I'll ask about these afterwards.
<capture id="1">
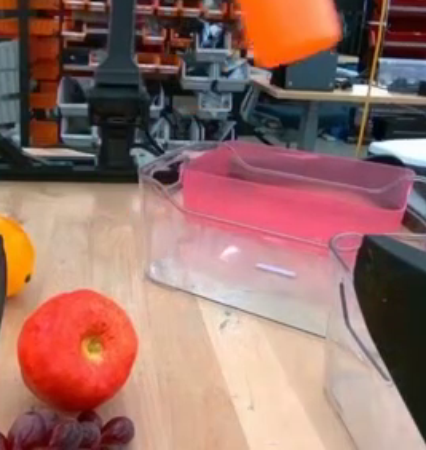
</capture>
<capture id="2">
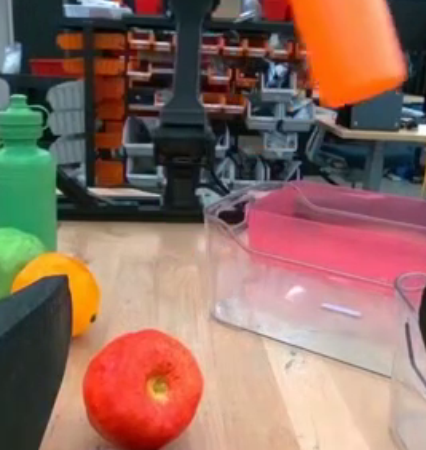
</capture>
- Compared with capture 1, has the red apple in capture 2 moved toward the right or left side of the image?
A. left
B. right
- B.
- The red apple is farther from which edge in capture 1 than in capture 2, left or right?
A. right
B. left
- A.
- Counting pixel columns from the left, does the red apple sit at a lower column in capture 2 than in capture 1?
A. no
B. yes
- A.
